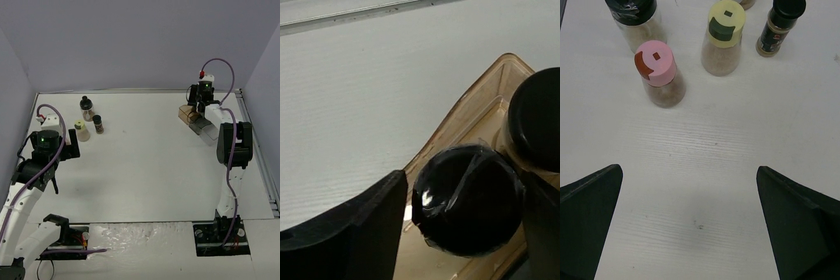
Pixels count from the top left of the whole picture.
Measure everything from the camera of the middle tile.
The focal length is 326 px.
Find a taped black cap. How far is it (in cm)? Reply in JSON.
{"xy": [466, 198], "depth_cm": 11.1}
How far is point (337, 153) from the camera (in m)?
0.226
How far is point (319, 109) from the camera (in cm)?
23.2
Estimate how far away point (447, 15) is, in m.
0.241
